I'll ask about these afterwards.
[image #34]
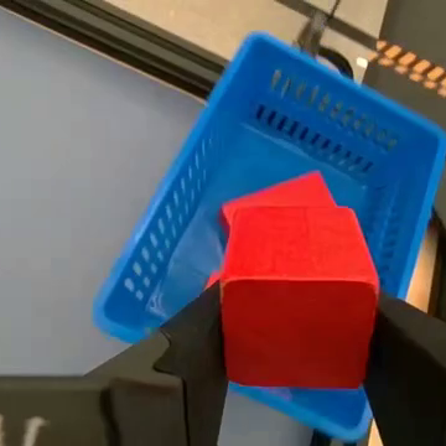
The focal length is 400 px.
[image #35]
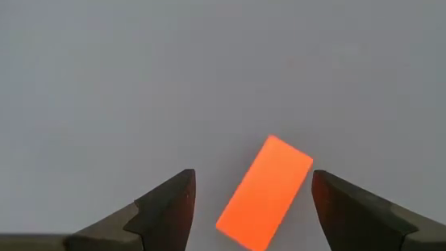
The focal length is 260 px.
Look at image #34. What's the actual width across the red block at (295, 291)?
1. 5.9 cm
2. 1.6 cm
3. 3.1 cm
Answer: 3. 3.1 cm
